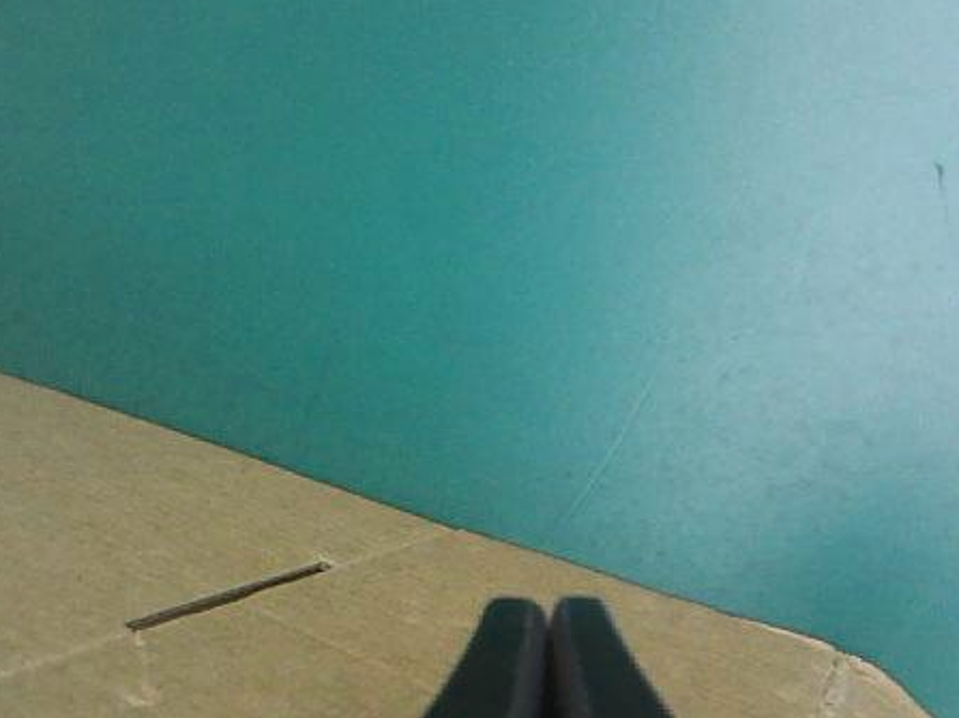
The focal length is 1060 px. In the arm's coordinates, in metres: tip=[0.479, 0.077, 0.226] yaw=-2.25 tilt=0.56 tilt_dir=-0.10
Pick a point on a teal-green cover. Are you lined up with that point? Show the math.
Teal-green cover: at (762, 275)
Spot straight below the gripper: (726, 588)
Offset right in the picture ≈ 0.009 m
Offset up in the picture ≈ 0.077 m
Picture right, in the arm's axes = (cos(yaw), sin(yaw)) = (cos(-2.25), sin(-2.25)) = (-0.628, -0.778)
Picture up, in the arm's axes = (-sin(yaw), cos(yaw)) = (0.778, -0.628)
Move = offset right * picture right + offset up * picture up = 0.009 * (-0.628, -0.778) + 0.077 * (0.778, -0.628) = (0.054, -0.055) m
Goal = tip + move = (0.479, 0.077) + (0.054, -0.055) = (0.533, 0.022) m
Distance to move = sqrt(0.054^2 + (-0.055)^2) = 0.077 m
Lined up (within 0.02 m)? 0.077 >= 0.02, so no
